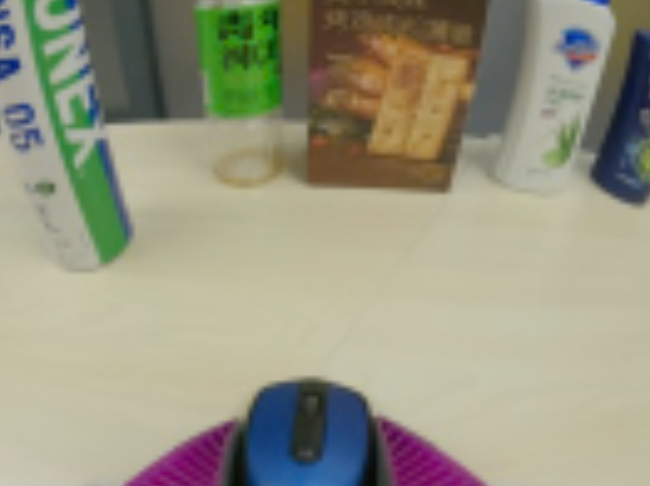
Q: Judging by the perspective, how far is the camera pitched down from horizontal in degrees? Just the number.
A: 42
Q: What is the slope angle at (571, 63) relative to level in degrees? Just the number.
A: 89
